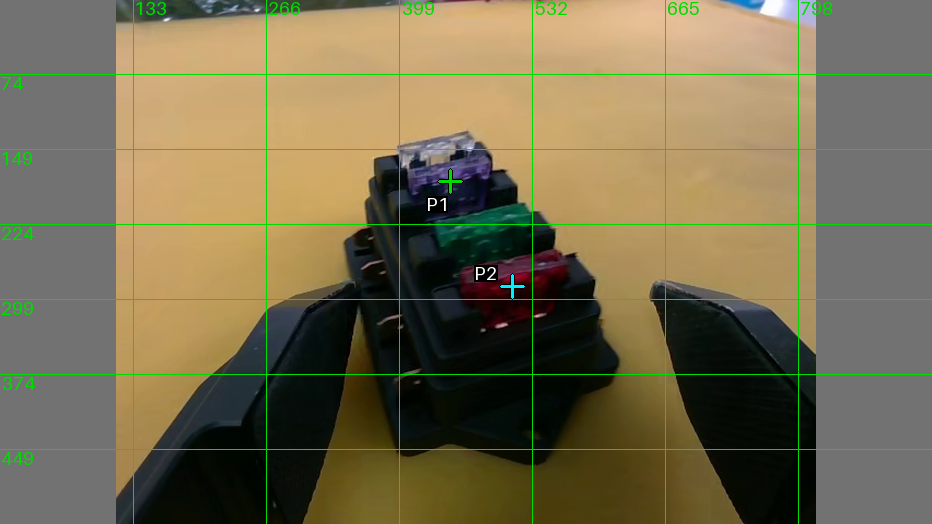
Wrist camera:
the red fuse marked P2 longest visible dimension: 2.1 cm
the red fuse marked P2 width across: 1.3 cm
